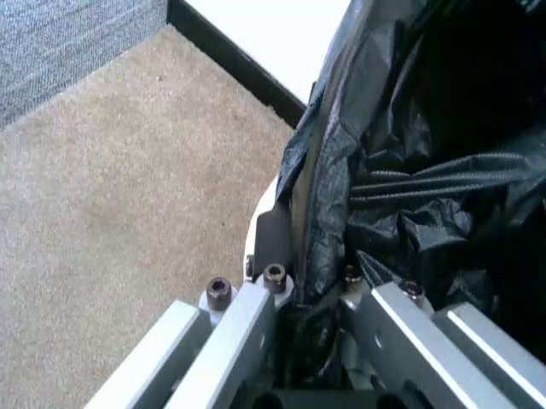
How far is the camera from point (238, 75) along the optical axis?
576 mm

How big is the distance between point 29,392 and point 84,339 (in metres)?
0.054

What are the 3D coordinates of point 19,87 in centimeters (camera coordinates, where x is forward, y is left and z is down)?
(41.2, 38.1, -13.7)

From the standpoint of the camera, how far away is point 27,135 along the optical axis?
38.0 centimetres

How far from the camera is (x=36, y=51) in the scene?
447 millimetres

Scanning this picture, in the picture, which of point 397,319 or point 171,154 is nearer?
point 397,319

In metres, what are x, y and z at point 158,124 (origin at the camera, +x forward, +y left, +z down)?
(0.471, 0.193, -0.107)

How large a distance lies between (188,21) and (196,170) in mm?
273

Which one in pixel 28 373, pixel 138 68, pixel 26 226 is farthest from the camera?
pixel 138 68

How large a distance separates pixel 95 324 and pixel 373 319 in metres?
0.346

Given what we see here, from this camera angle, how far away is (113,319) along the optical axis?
330mm

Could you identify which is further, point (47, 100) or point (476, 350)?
point (47, 100)

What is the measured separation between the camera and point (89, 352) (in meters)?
0.308

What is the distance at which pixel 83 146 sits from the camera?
0.404 meters

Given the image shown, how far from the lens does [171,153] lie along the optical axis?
0.457 m

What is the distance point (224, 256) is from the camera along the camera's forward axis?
0.416 metres

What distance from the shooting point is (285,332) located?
9.5 cm

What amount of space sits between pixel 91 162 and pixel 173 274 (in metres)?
0.177

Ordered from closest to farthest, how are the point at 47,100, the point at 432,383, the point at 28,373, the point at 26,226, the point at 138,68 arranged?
the point at 432,383 → the point at 28,373 → the point at 26,226 → the point at 47,100 → the point at 138,68

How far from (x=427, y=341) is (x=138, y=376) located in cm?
6.9

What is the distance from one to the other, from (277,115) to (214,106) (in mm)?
132

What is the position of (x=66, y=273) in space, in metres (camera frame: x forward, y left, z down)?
(0.332, 0.248, 0.059)

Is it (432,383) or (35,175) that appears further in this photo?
(35,175)
